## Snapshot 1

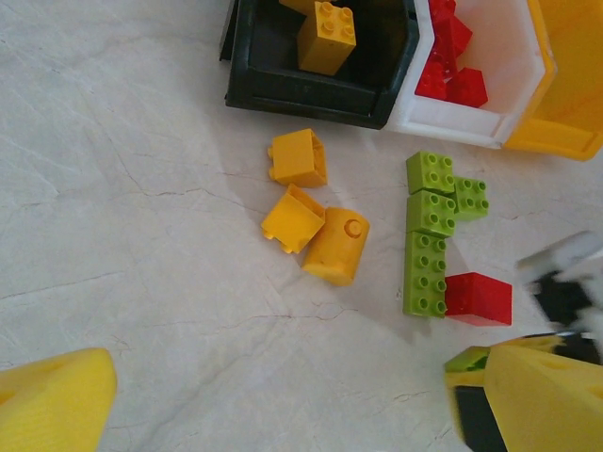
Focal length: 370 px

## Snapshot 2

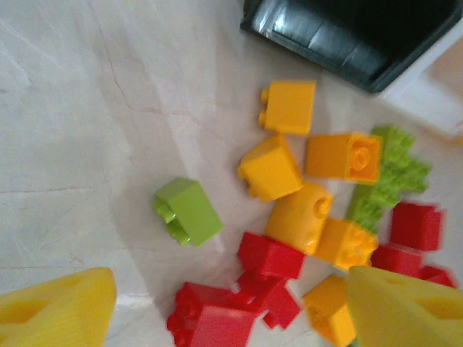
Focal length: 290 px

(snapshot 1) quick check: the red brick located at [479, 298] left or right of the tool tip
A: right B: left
A: right
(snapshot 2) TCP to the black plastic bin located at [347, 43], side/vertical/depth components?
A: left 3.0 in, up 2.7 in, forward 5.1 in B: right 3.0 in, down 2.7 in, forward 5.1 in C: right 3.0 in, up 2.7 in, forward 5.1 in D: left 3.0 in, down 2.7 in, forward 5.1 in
C: right 3.0 in, up 2.7 in, forward 5.1 in
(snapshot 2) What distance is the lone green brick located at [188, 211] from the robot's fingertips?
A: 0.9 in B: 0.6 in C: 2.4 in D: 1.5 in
C: 2.4 in
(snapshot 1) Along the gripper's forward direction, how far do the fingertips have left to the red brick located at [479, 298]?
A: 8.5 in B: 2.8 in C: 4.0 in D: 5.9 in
D: 5.9 in
